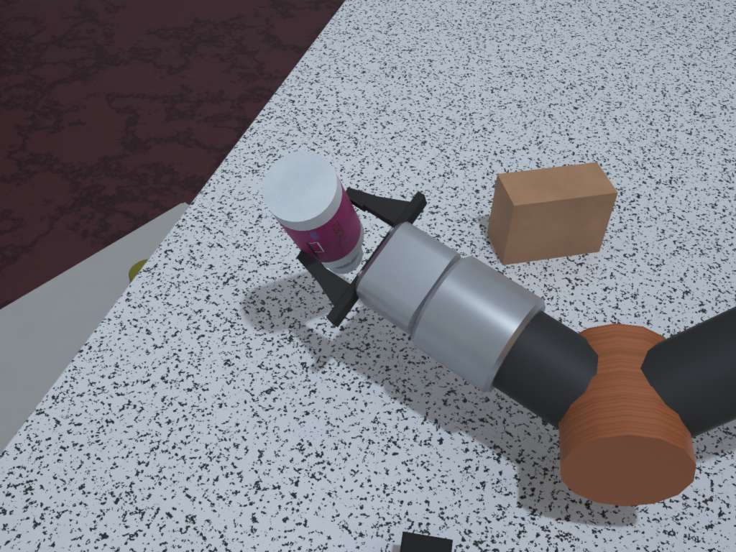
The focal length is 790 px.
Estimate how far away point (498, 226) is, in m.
0.66
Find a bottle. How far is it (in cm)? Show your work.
Location: (315, 210)
Edge pixels: (285, 230), (348, 197)
Span in pixels = √((348 - 285)² + (230 - 197)²) = 71 px
Real span ≈ 4.4 cm
Depth = focal length × real span / span in pixels = 790 × 4.4 / 71 = 49.0 cm
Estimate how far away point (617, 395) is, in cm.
43.1
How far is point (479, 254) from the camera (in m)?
0.67
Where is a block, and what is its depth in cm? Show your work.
Location: (550, 213)
Edge pixels: (489, 220), (613, 206)
Span in pixels = √((613 - 489)² + (220 - 206)²) = 125 px
Real span ≈ 9.9 cm
Depth = focal length × real span / span in pixels = 790 × 9.9 / 125 = 62.6 cm
